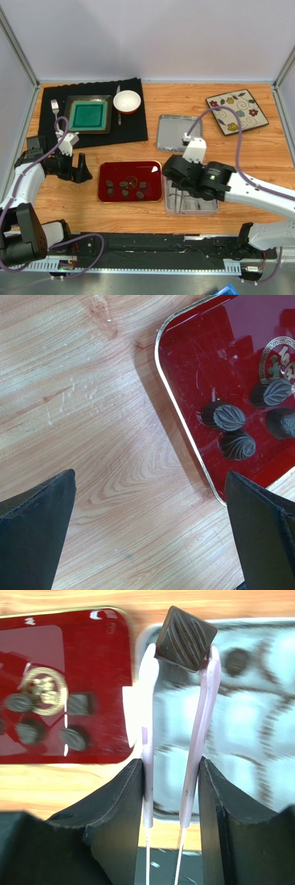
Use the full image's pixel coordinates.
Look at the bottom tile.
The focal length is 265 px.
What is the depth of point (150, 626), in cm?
28.1
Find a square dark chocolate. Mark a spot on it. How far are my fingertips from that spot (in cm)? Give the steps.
Where the fingertips would meet: at (167, 767), depth ≈ 14.9 cm
Square dark chocolate: at (186, 630), depth ≈ 12.5 cm
Forward = object depth − fingertip depth = 12.5 − 14.9 = -2.4 cm
Right of the fingertips ≈ 0.9 cm
Down from the fingertips ≈ -6.8 cm
Distance = √(forward² + right² + down²) = √((-2.4)² + 0.9² + (-6.8)²) = 7.3 cm
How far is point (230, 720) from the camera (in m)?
0.26
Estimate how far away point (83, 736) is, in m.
0.30
